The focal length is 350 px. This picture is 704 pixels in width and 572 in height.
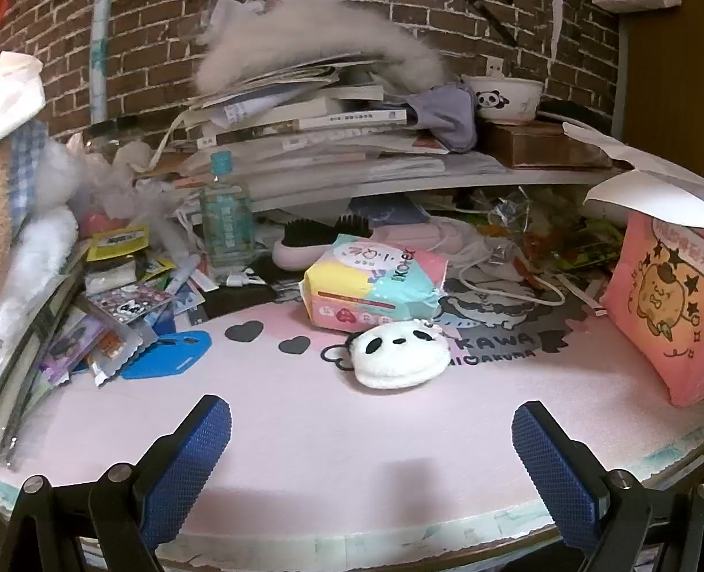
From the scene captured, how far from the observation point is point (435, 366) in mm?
196

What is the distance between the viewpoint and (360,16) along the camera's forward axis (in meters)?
0.430

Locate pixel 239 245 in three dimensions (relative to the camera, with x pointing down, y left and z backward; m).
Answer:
(-0.042, 0.114, -0.344)

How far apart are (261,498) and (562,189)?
50.9 cm

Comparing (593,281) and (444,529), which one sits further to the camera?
(593,281)

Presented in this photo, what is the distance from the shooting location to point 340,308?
0.234m

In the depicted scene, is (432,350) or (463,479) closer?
(463,479)

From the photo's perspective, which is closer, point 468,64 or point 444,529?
point 444,529

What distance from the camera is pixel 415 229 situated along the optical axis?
35.3 centimetres

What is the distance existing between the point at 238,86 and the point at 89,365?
1.111 ft

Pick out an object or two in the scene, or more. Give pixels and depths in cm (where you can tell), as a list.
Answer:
- pink mat [311, 427]: 18.1 cm
- pink cartoon-printed paper bag [695, 307]
- panda bowl [506, 98]: 36.2 cm
- panda plush pouch [403, 356]: 19.4 cm
- pastel Kotex pack [374, 284]: 22.2 cm
- bottle [224, 221]: 32.8 cm

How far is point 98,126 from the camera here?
1.376 feet

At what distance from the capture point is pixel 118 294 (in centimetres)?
26.4

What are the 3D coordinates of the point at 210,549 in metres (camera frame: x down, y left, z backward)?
(0.116, 0.065, -0.115)

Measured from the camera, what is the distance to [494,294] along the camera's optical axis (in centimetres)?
30.3

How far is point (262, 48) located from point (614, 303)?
1.727ft

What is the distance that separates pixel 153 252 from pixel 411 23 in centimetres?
61.4

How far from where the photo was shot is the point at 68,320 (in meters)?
0.234
